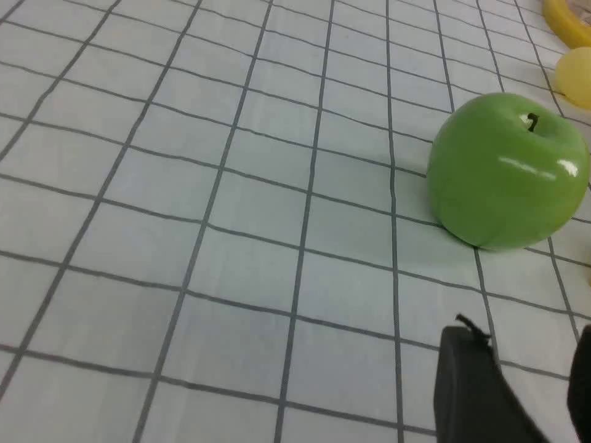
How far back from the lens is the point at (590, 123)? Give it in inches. 17.2
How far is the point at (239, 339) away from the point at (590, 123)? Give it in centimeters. 35.4
